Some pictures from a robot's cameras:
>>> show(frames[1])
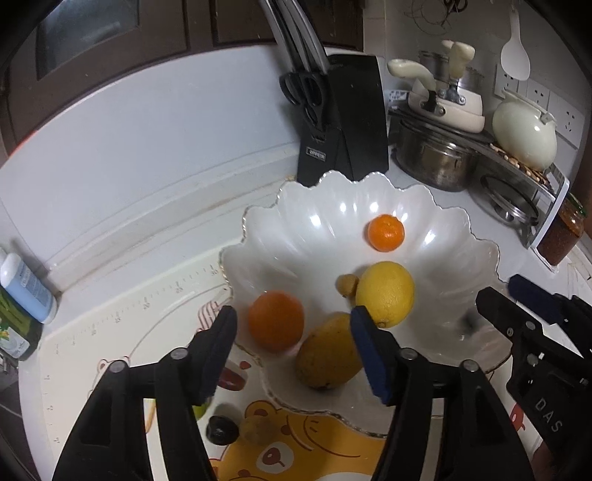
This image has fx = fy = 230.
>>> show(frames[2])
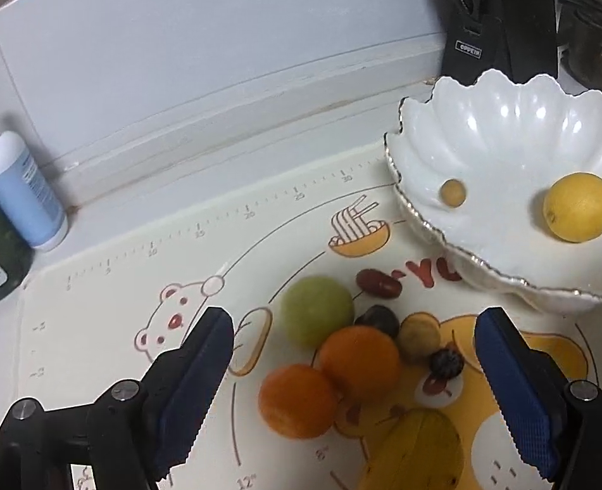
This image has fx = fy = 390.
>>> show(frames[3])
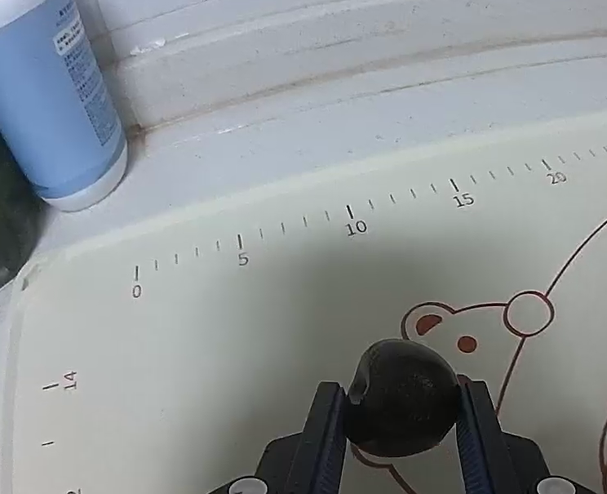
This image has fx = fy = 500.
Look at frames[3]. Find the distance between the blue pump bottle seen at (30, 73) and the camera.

That's 0.191 metres.

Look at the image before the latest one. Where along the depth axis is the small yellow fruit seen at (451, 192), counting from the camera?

Around 0.306 metres.

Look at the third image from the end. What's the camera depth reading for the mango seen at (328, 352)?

0.149 metres or so.

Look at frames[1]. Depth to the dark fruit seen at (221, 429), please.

Roughly 0.131 metres.

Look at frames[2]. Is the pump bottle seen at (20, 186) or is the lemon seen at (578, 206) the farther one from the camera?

The pump bottle is further away.

